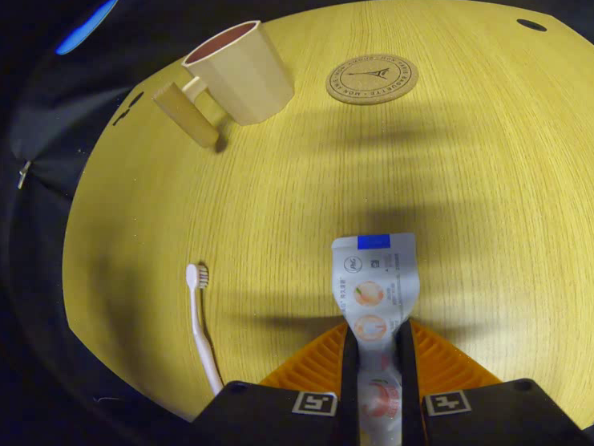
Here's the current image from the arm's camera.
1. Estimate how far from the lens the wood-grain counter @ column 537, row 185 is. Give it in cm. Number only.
11.7
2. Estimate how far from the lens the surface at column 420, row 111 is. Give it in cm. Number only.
17.4
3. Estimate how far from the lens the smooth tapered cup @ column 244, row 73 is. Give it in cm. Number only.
19.0
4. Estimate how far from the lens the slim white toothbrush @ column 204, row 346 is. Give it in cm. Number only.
18.7
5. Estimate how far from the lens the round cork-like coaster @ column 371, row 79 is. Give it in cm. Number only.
20.7
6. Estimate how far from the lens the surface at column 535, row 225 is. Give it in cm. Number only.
11.2
